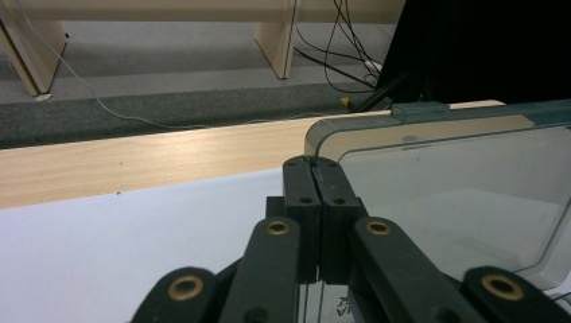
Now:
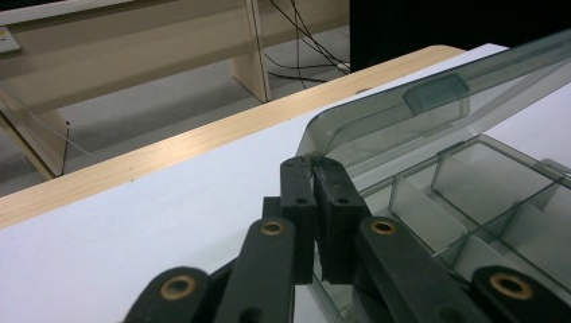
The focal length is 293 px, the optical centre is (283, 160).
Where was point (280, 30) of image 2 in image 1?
[321, 8]
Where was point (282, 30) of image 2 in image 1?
[322, 9]
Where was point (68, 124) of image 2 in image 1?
[67, 37]
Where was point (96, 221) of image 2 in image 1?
[59, 246]
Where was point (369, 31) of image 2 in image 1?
[414, 43]
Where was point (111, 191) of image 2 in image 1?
[89, 202]
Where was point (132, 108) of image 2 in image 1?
[141, 41]
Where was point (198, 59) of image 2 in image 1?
[225, 13]
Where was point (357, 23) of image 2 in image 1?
[404, 30]
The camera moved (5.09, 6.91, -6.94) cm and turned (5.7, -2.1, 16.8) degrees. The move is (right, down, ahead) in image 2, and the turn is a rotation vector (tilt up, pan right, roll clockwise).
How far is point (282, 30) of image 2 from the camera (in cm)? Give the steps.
Match in image 1: (322, 9)
Lens distortion: small
With the camera's turn undone = (322, 9) rotated by (-5.7, 2.1, -16.8) degrees = (291, 37)
Disparity in x = 291 - 282 = 9 px, too small to triangulate
Depth ≈ 159.5 cm
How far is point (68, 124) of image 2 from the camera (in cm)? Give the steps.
Match in image 1: (67, 37)
Lens distortion: small
With the camera's turn undone = (67, 37) rotated by (-5.7, 2.1, -16.8) degrees = (67, 134)
Disparity in y = 134 - 124 = 10 px
Pixels from centre = 134 - 160 = -26 px
Depth = (focal length × move down - pixels from centre × move ahead) / disparity = (293 × 6.91 - (-26) × (-6.94)) / 10 = (2024.63 - 180.44) / 10 = 1844.19 / 10 = 184.4 cm
